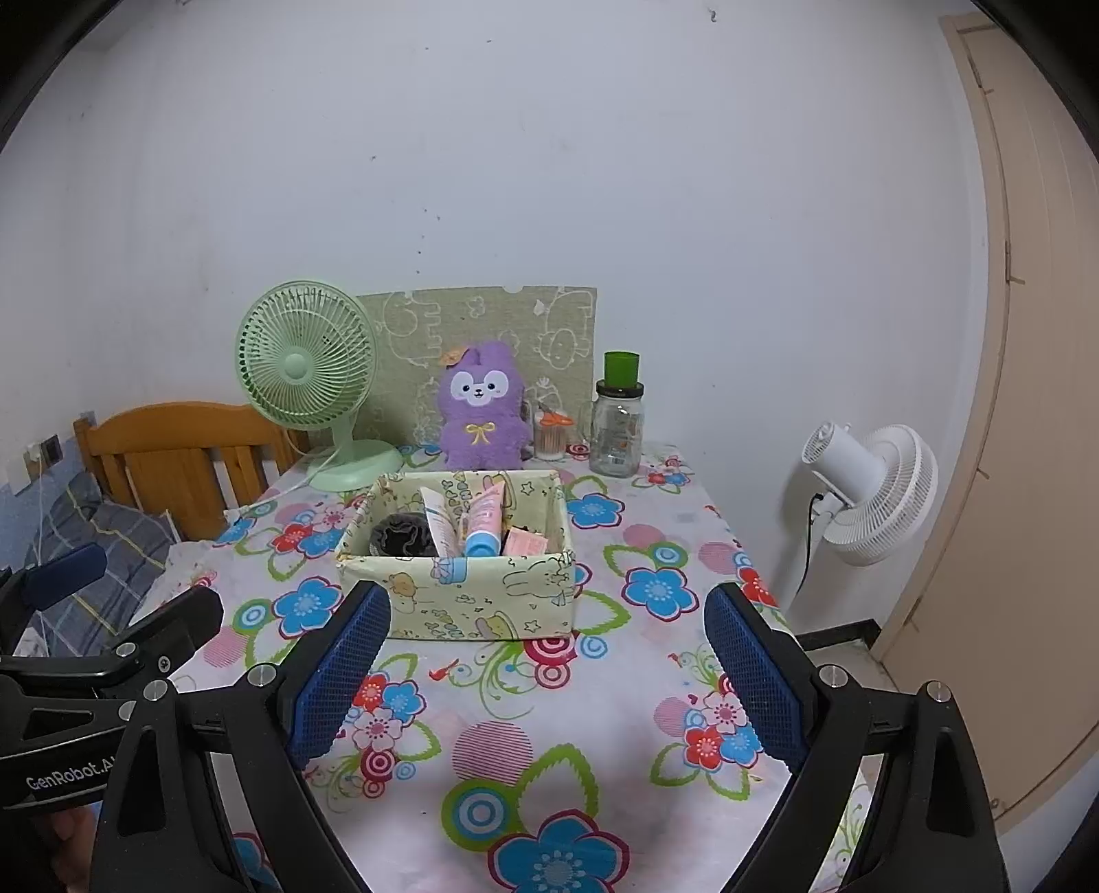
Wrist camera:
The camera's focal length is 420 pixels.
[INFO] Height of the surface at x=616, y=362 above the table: 17.7 centimetres
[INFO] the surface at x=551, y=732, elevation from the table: 0.0 centimetres
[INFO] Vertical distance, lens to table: 29.6 centimetres
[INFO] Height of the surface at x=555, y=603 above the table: 5.1 centimetres
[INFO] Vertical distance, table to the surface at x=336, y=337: 24.0 centimetres
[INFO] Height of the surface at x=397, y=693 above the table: 0.0 centimetres
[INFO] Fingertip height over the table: 20.6 centimetres
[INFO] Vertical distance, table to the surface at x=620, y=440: 6.2 centimetres
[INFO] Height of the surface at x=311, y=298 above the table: 29.7 centimetres
